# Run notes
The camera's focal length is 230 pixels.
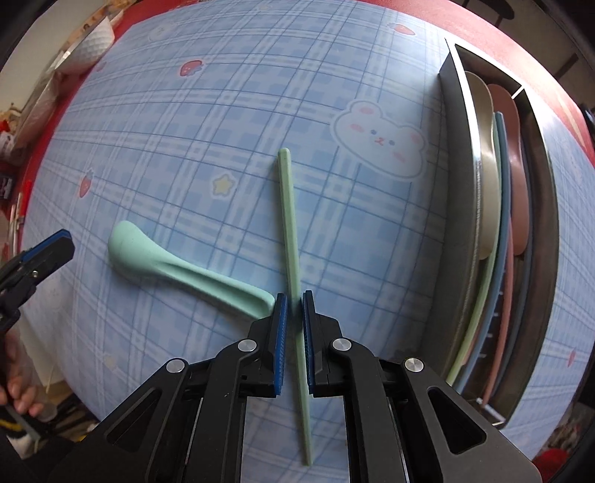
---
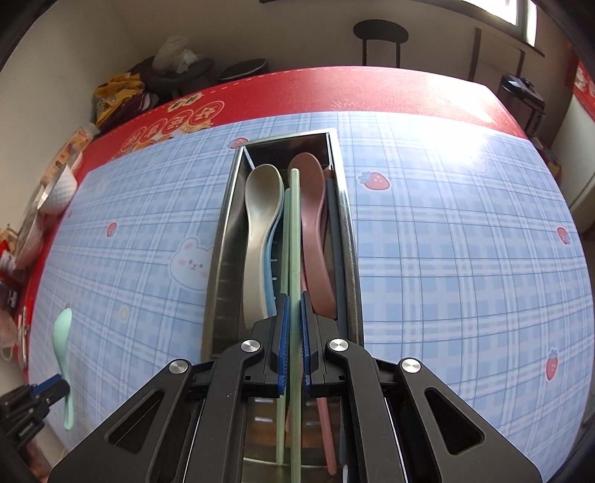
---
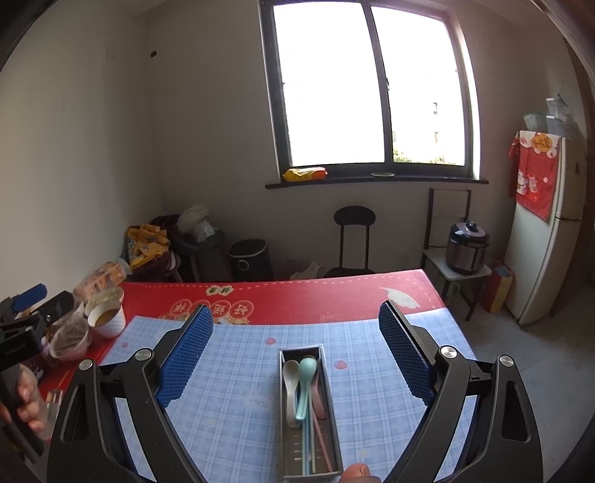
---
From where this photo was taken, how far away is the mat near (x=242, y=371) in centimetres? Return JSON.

{"estimate_cm": 44.4}

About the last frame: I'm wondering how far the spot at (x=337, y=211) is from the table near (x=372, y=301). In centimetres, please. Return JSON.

{"estimate_cm": 79.7}

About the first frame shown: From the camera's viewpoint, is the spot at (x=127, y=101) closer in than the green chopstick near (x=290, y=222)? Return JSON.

{"estimate": false}

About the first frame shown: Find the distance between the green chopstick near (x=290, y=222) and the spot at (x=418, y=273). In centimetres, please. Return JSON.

{"estimate_cm": 8.1}

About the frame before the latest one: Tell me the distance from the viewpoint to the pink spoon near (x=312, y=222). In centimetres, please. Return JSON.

{"estimate_cm": 17.1}

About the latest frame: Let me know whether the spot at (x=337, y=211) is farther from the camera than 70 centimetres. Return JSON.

{"estimate": true}

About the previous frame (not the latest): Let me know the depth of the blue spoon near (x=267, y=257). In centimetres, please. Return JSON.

{"estimate_cm": 16.1}

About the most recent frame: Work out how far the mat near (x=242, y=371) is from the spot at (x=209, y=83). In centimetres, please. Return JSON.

{"estimate_cm": 147.3}

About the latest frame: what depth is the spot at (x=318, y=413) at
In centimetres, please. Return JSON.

{"estimate_cm": 33.1}

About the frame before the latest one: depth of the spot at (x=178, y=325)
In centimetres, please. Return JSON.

{"estimate_cm": 17.6}

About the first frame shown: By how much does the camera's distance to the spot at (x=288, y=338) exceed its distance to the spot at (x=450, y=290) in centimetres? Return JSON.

{"estimate_cm": 2.7}

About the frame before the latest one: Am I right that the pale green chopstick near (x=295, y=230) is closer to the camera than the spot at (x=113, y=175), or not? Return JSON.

{"estimate": true}

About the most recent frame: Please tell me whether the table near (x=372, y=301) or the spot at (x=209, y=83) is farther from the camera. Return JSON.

{"estimate": "spot at (x=209, y=83)"}

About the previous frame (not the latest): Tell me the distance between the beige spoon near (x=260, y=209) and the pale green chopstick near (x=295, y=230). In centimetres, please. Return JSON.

{"estimate_cm": 4.8}

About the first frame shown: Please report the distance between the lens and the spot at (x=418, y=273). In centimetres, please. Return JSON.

{"estimate_cm": 12.0}

